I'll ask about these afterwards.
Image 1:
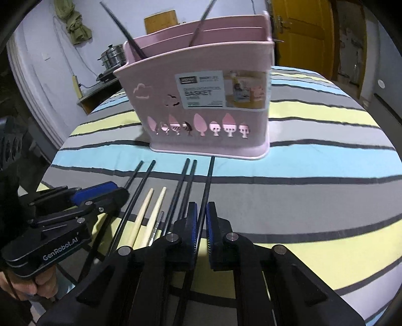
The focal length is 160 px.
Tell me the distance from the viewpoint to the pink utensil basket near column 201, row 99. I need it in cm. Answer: 12 cm
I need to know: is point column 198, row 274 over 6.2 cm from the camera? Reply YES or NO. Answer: YES
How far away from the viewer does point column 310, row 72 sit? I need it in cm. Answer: 32 cm
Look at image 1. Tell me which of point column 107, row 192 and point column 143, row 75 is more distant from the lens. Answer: Point column 107, row 192
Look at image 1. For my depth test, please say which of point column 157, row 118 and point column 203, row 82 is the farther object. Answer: Point column 157, row 118
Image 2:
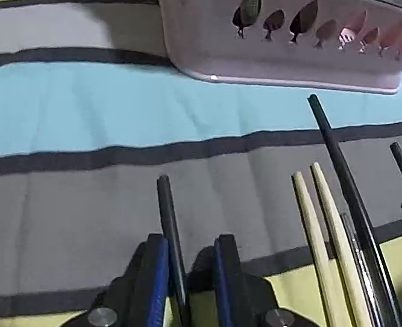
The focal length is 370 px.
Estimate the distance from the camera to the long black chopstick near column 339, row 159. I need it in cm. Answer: 16 cm
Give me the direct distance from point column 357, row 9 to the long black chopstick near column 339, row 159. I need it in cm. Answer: 7 cm
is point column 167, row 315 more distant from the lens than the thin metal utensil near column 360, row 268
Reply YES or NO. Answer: NO
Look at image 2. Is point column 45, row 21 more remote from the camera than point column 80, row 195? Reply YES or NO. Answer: YES
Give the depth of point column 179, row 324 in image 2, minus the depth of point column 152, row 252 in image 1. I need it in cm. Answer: 5 cm
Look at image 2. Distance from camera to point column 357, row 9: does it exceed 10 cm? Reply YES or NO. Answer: YES
